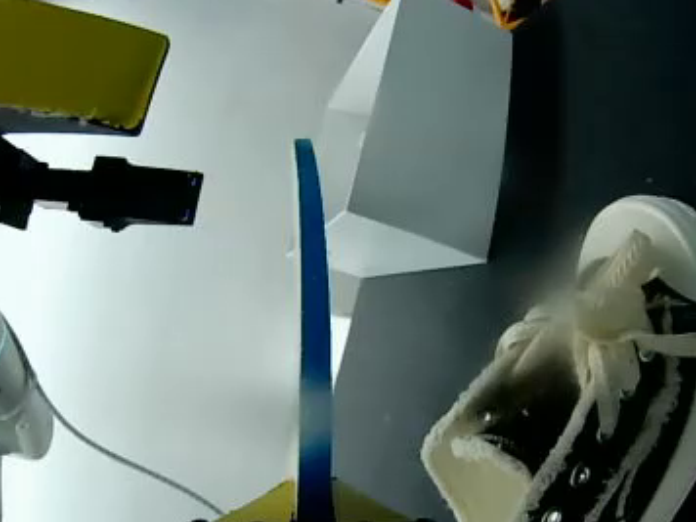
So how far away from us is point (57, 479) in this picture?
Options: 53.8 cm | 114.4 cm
114.4 cm

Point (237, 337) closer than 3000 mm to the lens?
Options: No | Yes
Yes

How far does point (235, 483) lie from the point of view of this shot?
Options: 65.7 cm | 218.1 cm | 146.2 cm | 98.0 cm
146.2 cm

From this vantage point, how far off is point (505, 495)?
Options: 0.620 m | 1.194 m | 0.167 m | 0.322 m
0.167 m

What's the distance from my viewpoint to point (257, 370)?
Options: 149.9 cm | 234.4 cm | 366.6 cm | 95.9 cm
149.9 cm

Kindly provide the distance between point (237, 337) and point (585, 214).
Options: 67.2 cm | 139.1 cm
139.1 cm

